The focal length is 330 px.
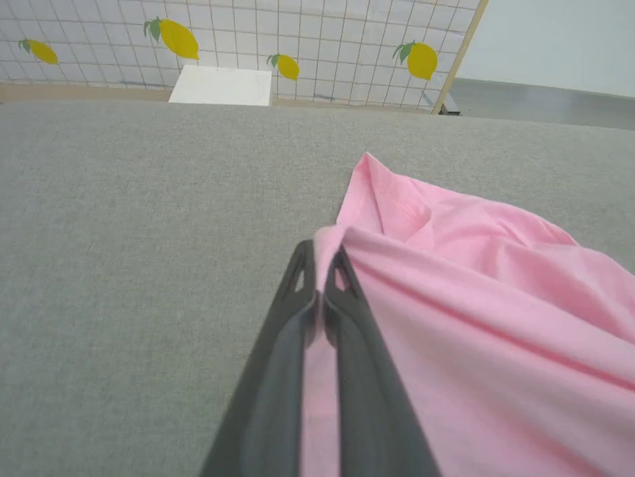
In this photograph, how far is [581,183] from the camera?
0.34 m

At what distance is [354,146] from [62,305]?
271 mm

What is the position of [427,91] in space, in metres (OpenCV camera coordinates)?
(0.267, -0.360, 0.789)

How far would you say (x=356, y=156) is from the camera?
0.31 m

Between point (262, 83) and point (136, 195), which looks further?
point (262, 83)

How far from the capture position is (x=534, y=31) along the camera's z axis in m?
0.83

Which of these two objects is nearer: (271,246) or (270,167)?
(271,246)

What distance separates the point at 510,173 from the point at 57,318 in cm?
40.0

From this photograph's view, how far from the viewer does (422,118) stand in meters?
0.36

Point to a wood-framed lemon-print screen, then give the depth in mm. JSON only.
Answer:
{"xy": [282, 40], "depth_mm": 681}

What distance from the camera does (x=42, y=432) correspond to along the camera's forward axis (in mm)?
169

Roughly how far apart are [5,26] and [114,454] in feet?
2.94

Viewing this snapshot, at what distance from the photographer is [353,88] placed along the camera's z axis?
777mm

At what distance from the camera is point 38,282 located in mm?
214

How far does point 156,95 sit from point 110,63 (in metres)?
0.11

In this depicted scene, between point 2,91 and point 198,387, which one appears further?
point 2,91

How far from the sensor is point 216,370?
0.637 ft

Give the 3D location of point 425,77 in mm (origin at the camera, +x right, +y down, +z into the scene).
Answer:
(254, -379, 761)
